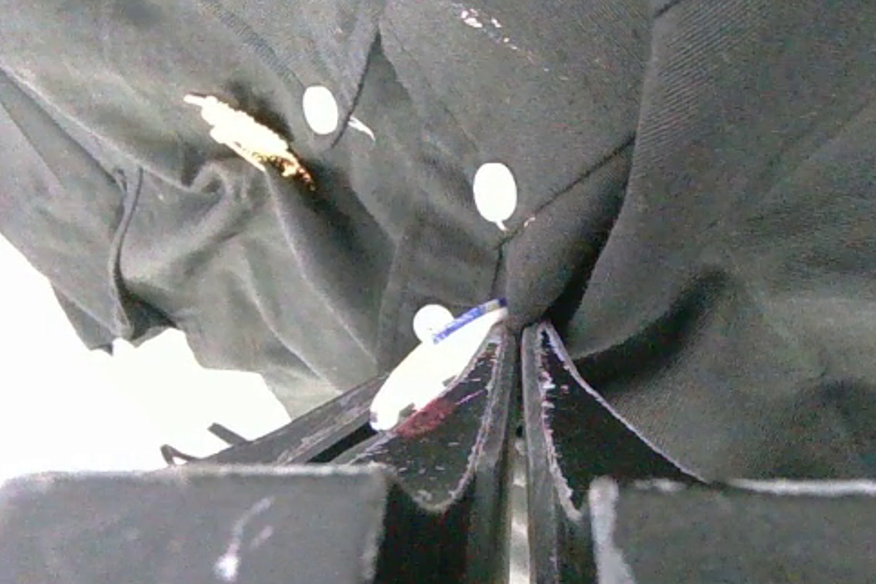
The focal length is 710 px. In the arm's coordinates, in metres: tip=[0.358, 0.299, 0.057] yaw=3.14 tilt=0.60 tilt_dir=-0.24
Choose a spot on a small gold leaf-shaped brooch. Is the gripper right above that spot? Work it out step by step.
Small gold leaf-shaped brooch: at (258, 144)
Spot straight below the gripper: (589, 244)
Gap right in the picture ≈ -0.112 m
Gap up in the picture ≈ -0.013 m (measured in the arm's xy plane; from this camera angle, the point appears above the landing spot)
Picture right, in the arm's axes = (cos(yaw), sin(yaw)) = (cos(3.14), sin(3.14)) = (-1.000, 0.002)
Picture up, in the arm's axes = (-sin(yaw), cos(yaw)) = (-0.002, -1.000)
Move = gap right · picture right + gap up · picture up = -0.112 · (-1.000, 0.002) + (-0.013) · (-0.002, -1.000) = (0.112, 0.013) m
Target = tip + move = (0.358, 0.299) + (0.112, 0.013) = (0.470, 0.312) m
Length of the move = √(0.112² + 0.013²) = 0.113 m
Lined up (within 0.02 m)? 0.113 ≥ 0.02, so no
